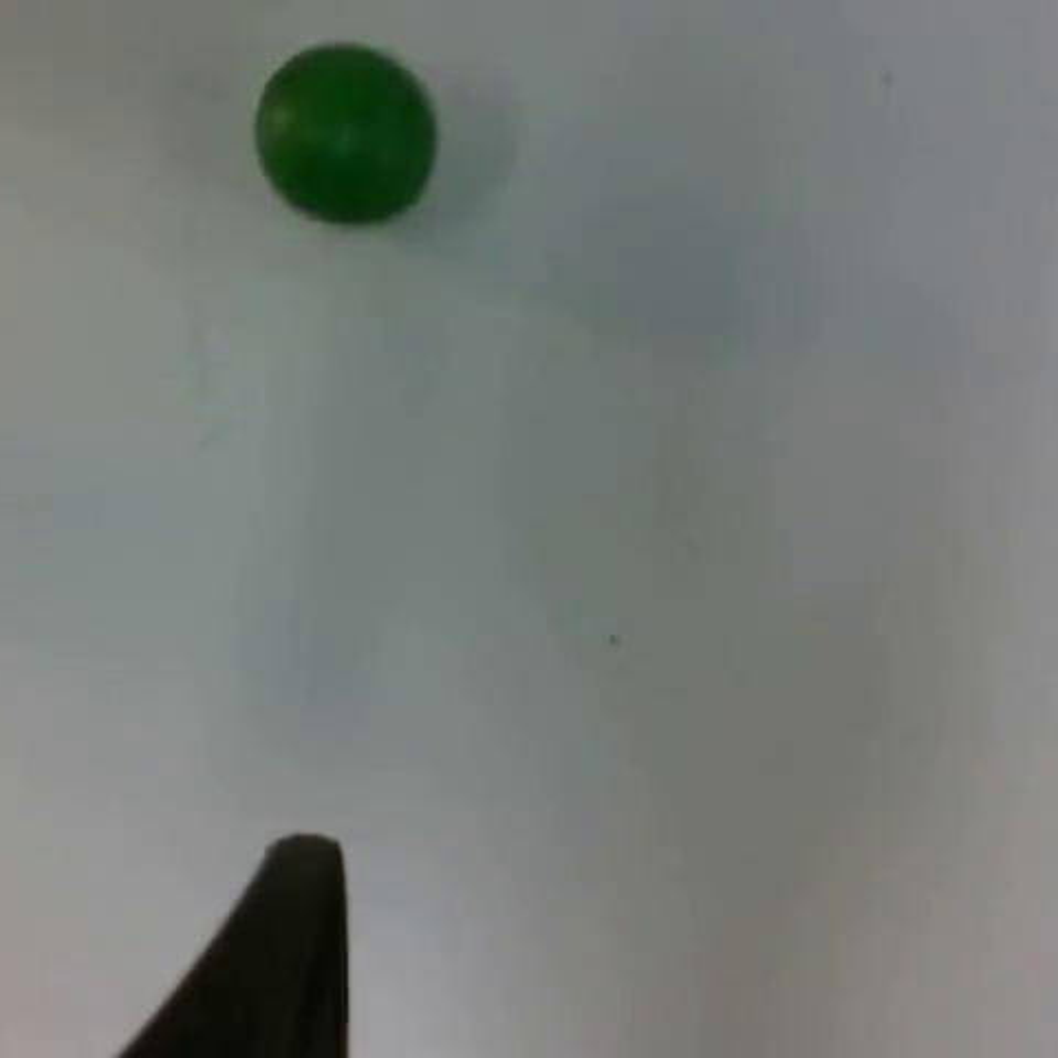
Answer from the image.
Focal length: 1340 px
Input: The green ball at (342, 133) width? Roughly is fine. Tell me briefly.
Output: Just about 0.05 m.
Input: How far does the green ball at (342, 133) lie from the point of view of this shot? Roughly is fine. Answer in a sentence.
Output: It's 0.32 m away.
